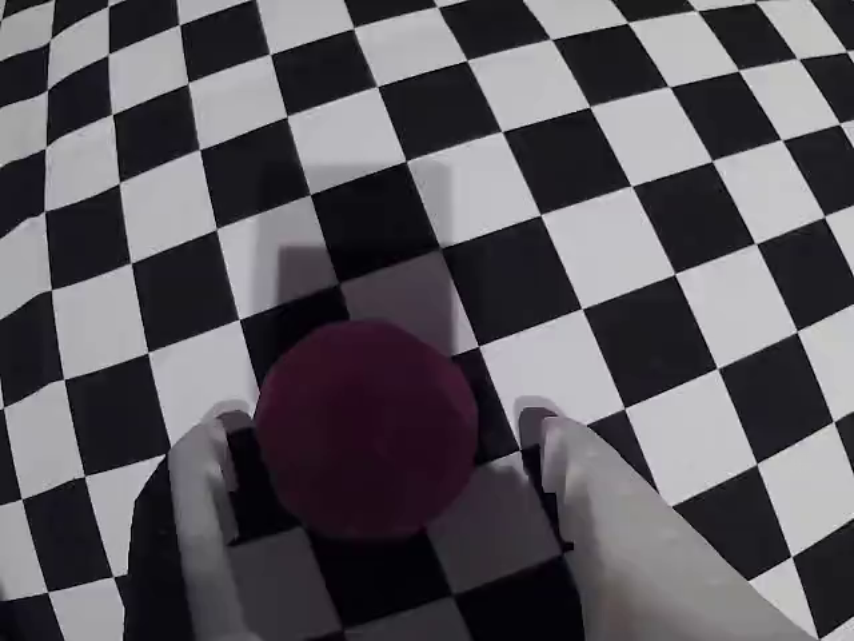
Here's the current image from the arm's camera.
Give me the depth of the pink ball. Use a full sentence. Along the camera's viewing axis, the pink ball is 9.9 cm out.
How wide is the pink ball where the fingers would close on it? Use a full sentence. A grasp on the pink ball requires a jaw opening of about 3.3 cm.
